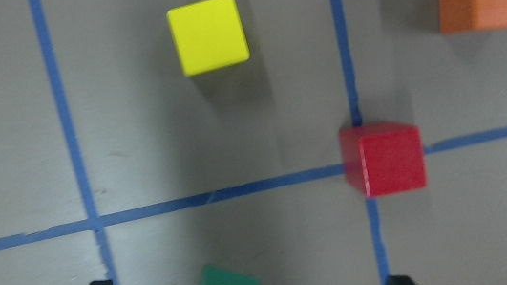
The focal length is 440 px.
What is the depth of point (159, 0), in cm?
36.7
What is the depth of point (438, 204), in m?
0.396
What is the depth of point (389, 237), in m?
0.398
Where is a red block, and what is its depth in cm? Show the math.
Position in the image: (382, 153)
Edge pixels: (344, 165), (422, 152)
Size in the image = √((422 - 344)² + (165 - 152)²) = 79 px
True size ≈ 6.0 cm
Distance = focal length · true size / size in the image = 440 · 6.0 / 79 = 33.4 cm
